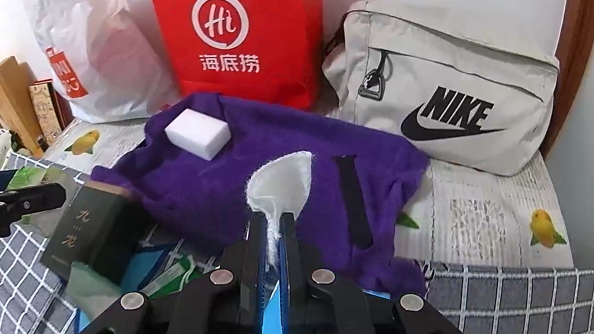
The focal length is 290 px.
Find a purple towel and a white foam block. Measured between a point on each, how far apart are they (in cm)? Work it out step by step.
Purple towel: pixel (367, 172), depth ≈ 33.1 cm
White foam block: pixel (202, 134), depth ≈ 36.8 cm
Gap across the image ≈ 21.2 cm
Depth gap = 36.8 − 33.1 = 3.7 cm
Total distance = √(gap across the image² + depth gap²) = √(21.2² + 3.7²) = 21.5 cm
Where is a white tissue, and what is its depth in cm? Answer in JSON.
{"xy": [279, 187], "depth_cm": 14.5}
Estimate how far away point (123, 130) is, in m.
0.46
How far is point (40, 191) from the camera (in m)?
0.15
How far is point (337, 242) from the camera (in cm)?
26.9
